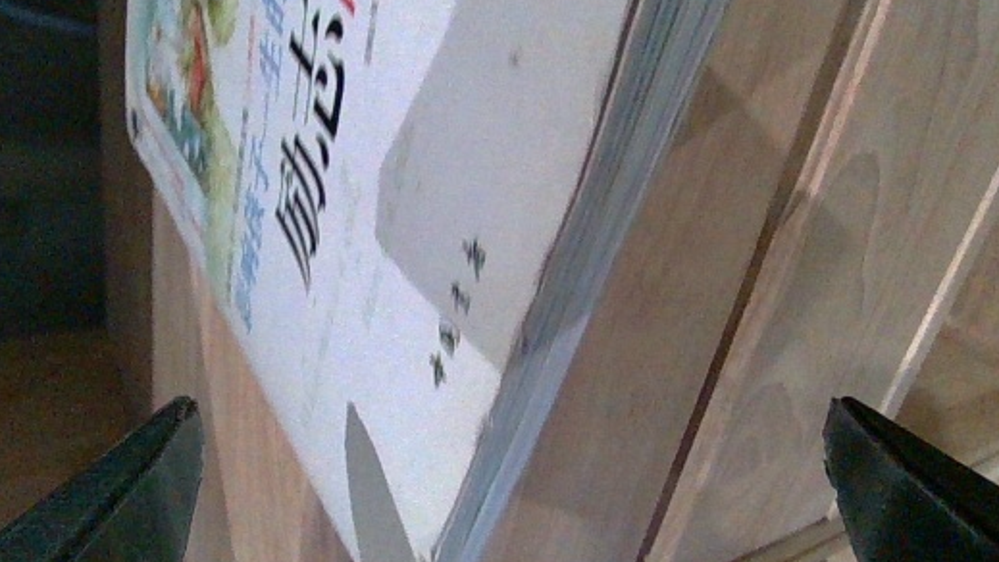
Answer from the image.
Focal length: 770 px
vertical distance from gripper axis to the paperback at pixel (391, 74) (gripper frame)?

Shift 0.036 metres up to line up.

